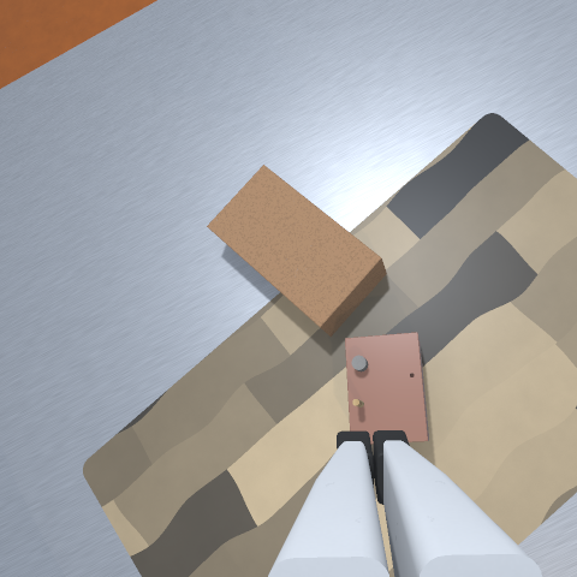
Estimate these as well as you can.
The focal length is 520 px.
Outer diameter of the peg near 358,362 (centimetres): 1.3
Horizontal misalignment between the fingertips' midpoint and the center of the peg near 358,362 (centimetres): 8.2
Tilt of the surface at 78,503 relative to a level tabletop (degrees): 0
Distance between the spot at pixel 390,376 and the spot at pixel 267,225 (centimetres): 21.1
